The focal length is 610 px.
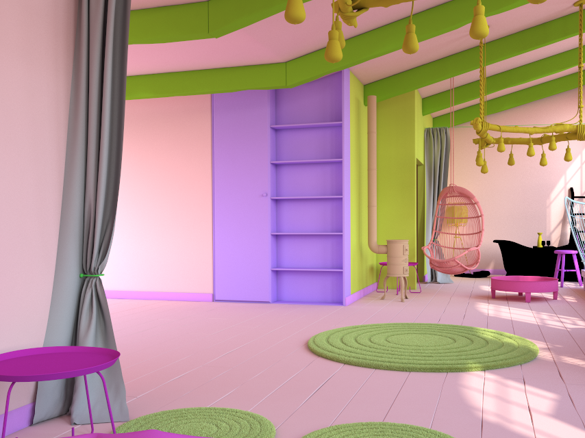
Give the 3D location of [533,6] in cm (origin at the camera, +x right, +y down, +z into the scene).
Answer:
(293, -258, 738)

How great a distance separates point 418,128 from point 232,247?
3.96m

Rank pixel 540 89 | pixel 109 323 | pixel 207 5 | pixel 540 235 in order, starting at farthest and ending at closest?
pixel 540 89 > pixel 540 235 > pixel 207 5 > pixel 109 323

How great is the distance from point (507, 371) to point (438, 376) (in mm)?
531

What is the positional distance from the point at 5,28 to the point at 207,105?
5.28 meters

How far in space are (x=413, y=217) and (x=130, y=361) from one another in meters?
5.97

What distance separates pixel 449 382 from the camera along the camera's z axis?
3.90 metres

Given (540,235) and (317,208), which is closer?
(317,208)

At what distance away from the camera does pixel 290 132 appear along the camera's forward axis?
8.18 meters

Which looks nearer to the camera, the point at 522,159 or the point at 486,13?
the point at 486,13

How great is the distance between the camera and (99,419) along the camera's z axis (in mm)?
3219

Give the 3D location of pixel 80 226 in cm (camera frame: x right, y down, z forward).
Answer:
(-120, 4, 348)

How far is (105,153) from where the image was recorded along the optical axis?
3.45 metres

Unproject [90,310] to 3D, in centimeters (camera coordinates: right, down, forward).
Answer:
(-114, 52, 345)

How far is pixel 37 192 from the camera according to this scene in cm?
327

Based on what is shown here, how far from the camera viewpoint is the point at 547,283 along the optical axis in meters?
7.88

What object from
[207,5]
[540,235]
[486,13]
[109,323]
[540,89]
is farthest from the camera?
[540,89]

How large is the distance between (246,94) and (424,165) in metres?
4.19

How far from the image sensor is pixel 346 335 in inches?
212

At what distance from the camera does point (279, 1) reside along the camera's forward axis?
499 cm

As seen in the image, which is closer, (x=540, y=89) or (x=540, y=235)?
(x=540, y=235)

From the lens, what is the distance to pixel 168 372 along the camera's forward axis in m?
4.27

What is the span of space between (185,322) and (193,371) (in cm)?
224
